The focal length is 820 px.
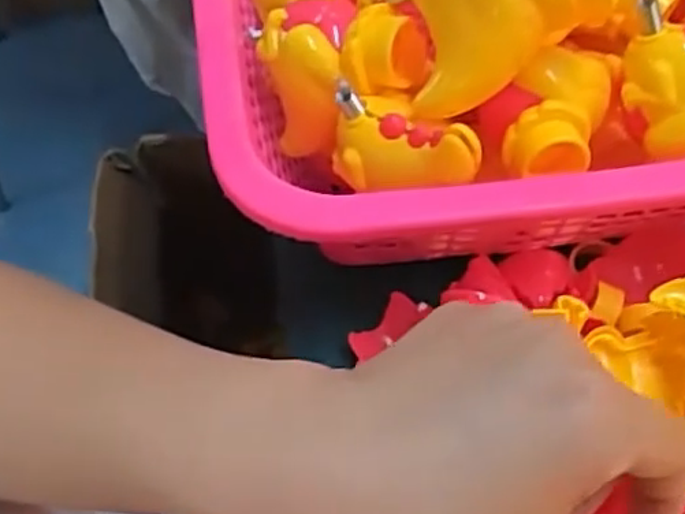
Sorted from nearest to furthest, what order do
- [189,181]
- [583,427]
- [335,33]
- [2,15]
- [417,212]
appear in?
[583,427] → [417,212] → [335,33] → [189,181] → [2,15]

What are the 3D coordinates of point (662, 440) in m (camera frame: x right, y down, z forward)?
(0.082, 0.048, 0.206)

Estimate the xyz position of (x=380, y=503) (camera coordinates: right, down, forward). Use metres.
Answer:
(0.010, 0.065, 0.209)

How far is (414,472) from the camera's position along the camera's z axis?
0.676 feet

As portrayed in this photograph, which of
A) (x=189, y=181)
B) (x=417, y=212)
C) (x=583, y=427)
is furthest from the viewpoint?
(x=189, y=181)

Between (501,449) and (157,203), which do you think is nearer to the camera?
(501,449)

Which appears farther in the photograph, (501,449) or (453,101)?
(453,101)

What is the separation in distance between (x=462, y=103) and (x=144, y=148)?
670mm

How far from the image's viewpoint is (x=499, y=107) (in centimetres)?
30.6

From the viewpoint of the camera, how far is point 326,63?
12.39 inches

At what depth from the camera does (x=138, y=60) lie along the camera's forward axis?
1.06 metres

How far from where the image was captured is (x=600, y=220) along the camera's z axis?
0.33m

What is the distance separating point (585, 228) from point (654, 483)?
0.435 feet

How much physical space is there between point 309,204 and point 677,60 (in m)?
0.14

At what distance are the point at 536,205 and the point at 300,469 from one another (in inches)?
5.08

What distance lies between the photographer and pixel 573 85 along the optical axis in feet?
1.02

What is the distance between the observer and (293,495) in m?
0.22

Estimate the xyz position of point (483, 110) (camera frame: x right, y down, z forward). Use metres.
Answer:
(0.051, -0.053, 0.304)

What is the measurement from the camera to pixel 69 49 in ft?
4.87

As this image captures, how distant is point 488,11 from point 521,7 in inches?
0.43

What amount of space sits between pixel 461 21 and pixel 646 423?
0.506 ft

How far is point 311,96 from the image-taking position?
326 mm

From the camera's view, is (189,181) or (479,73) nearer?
(479,73)
